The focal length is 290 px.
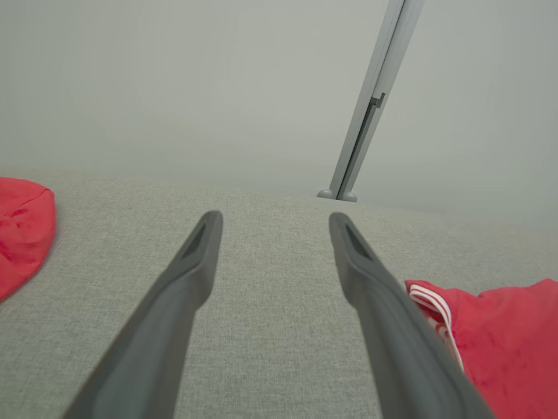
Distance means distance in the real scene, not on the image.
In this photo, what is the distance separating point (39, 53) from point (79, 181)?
39.5cm

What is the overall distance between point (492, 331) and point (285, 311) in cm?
16.6

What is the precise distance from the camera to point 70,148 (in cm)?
65.3

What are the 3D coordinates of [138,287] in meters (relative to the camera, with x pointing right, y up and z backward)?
(-0.114, -0.063, -0.235)

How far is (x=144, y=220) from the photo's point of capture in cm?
31.0

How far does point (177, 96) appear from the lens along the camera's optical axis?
1.996 ft

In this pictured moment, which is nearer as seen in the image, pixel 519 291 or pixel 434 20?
pixel 519 291

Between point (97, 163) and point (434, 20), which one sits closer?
point (434, 20)

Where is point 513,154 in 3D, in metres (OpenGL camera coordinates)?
(0.630, 0.147, -0.727)

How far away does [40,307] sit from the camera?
20.7cm

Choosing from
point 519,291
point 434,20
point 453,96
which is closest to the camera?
point 519,291

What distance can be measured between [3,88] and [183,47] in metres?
0.397

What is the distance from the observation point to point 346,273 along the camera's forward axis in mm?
84

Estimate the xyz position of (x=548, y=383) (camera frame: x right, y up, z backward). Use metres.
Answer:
(0.196, -0.127, -0.194)

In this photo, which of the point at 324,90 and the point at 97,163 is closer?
the point at 324,90

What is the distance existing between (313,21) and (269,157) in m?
0.301

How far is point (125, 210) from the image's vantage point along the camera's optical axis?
0.323 meters

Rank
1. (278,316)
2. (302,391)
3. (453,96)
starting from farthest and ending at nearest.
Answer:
(453,96) → (278,316) → (302,391)

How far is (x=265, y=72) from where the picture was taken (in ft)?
1.944

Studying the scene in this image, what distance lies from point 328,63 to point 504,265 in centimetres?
48.6

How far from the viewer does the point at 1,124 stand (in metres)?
0.615

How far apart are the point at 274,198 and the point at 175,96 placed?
0.369 metres

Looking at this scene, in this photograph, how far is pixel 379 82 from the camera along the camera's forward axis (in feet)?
2.038
